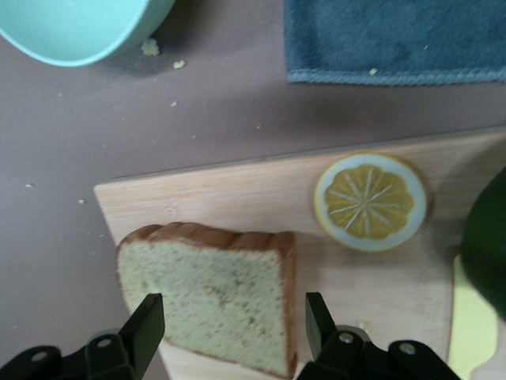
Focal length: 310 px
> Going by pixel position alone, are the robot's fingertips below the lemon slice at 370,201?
yes
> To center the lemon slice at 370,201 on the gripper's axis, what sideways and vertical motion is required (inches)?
right 2.9in; up 2.1in
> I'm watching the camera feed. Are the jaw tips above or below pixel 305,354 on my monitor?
above
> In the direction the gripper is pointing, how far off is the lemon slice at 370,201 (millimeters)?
10mm
